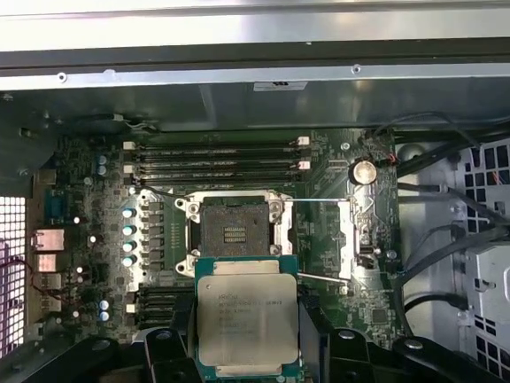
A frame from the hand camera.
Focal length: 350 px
Check whether the round coin battery at x=361, y=171 measures more than 0.046 metres from side to side. True or false? false
In the actual world, the round coin battery at x=361, y=171 is how far from the cpu cover at x=346, y=239? Roughly is fine. 0.06 metres
At what distance from the camera does the round coin battery at x=361, y=171 appear? Roughly is fine. 0.30 metres
